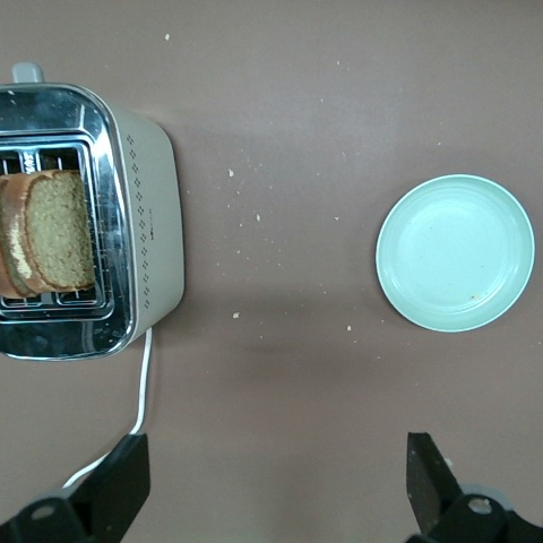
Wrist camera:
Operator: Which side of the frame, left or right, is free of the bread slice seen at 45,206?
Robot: Right.
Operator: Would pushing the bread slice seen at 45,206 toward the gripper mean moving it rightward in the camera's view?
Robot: Yes.
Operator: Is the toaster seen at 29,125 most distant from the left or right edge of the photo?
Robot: Right.
